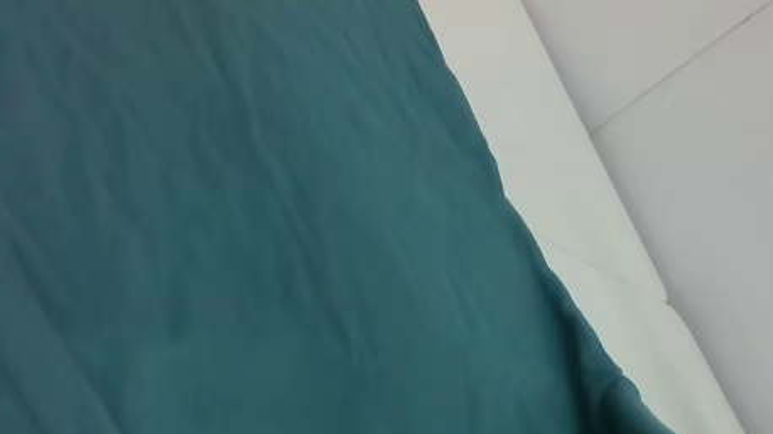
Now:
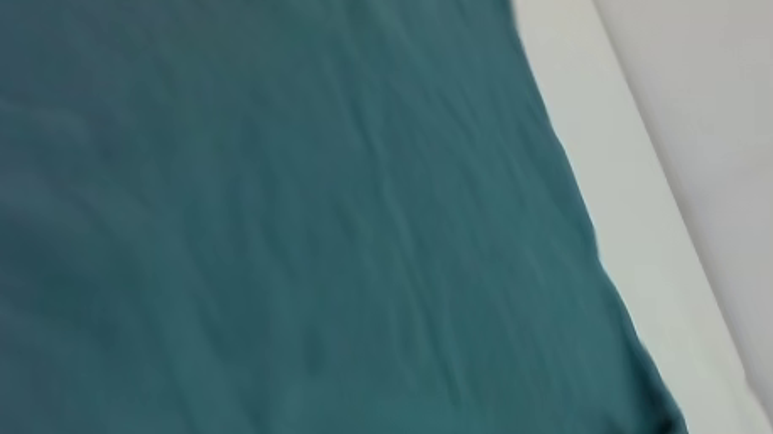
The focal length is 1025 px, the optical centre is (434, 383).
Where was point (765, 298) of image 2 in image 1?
[682, 216]
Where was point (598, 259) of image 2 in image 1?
[502, 191]
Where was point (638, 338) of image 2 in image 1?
[547, 265]
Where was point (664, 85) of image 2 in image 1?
[564, 7]
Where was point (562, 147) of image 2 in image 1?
[456, 78]
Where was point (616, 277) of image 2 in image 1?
[524, 208]
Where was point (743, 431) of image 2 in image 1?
[669, 353]
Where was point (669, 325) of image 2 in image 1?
[584, 252]
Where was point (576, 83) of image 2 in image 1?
[470, 11]
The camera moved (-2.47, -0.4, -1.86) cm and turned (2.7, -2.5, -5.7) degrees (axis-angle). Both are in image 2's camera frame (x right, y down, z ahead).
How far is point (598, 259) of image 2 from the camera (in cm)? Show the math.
Same point in image 1: (502, 191)
Lens distortion: small
With the camera's turn undone = (502, 191) rotated by (-2.7, 2.5, 5.7) degrees = (563, 250)
Parallax in x = 563 − 598 = -35 px
Pixels from centre = 563 − 434 = 129 px
Depth = (focal length × move right − pixels from centre × move ahead) / parallax = (1025 × (-2.47) − 129 × (-1.86)) / (-35) = (-2531.75 − (-239.94)) / (-35) = -2291.81 / (-35) = 65.5 cm
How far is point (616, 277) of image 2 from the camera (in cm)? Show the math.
Same point in image 1: (524, 208)
Lens distortion: small
With the camera's turn undone = (524, 208) rotated by (-2.7, 2.5, 5.7) degrees = (583, 268)
Parallax in x = 583 − 616 = -33 px
Pixels from centre = 583 − 434 = 149 px
Depth = (focal length × move right − pixels from centre × move ahead) / parallax = (1025 × (-2.47) − 149 × (-1.86)) / (-33) = (-2531.75 − (-277.14)) / (-33) = -2254.61 / (-33) = 68.3 cm
